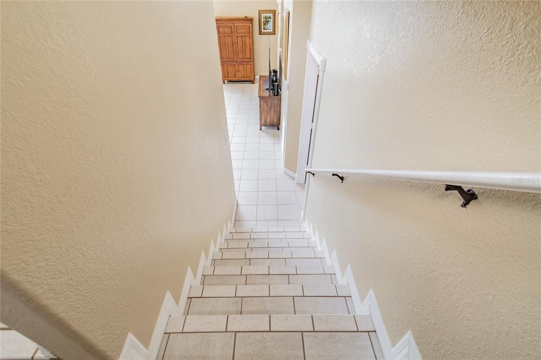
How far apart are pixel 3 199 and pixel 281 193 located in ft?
14.2

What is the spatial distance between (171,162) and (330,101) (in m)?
1.46

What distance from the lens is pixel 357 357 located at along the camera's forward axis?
1320mm

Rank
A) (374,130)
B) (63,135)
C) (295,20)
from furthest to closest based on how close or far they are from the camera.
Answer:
1. (295,20)
2. (374,130)
3. (63,135)

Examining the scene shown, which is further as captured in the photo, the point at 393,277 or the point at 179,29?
the point at 179,29

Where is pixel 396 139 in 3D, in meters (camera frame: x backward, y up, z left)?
(-1.18, 0.17, -0.54)

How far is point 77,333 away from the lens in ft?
2.62

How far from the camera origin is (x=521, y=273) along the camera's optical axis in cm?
62

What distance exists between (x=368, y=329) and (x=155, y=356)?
1069 millimetres

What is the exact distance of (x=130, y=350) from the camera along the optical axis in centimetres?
108

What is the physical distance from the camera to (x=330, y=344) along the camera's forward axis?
1.35 m

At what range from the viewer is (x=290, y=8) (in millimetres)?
3840

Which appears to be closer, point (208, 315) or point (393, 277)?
point (393, 277)

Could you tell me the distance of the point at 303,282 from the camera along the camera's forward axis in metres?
2.15

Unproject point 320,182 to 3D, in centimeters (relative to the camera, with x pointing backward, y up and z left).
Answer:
(-293, -3, -53)

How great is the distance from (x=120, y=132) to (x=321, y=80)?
212cm

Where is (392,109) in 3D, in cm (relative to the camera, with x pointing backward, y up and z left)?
(-123, 31, -54)

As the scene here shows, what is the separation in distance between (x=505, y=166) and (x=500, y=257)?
0.72 ft

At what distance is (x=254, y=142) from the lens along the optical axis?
6.21 m

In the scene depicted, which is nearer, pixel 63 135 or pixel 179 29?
pixel 63 135

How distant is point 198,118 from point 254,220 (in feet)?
7.96

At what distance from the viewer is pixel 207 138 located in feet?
8.16

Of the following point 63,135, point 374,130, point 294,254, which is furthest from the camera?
point 294,254
